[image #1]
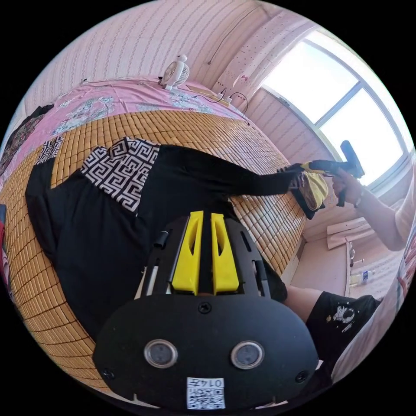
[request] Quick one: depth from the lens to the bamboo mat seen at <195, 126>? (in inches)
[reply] 18.2
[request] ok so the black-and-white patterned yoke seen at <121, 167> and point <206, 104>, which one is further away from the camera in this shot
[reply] point <206, 104>
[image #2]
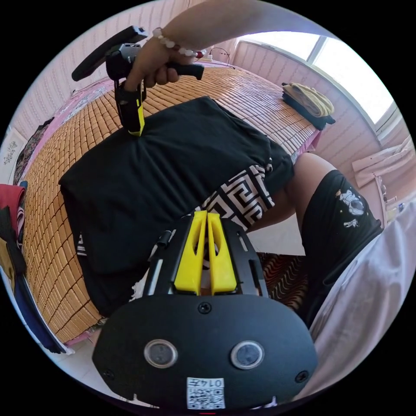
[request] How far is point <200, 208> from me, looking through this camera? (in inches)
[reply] 7.1
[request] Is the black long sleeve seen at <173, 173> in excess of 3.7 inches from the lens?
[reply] yes
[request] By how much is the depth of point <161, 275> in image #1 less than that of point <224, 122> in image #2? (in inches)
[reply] 7.2
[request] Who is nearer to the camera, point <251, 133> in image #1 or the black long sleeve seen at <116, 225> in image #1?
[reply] black long sleeve seen at <116, 225> in image #1
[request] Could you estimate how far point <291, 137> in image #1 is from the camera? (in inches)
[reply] 41.0
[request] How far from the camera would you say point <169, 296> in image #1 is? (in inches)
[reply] 1.9
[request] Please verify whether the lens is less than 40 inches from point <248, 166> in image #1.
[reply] yes
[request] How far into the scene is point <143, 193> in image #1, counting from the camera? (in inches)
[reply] 9.9
